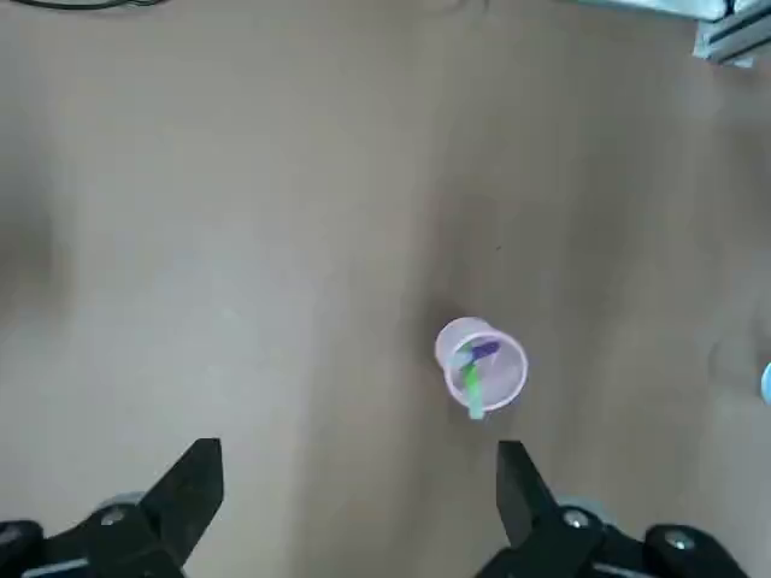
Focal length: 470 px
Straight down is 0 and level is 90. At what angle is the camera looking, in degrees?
9
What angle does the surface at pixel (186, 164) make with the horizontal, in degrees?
0
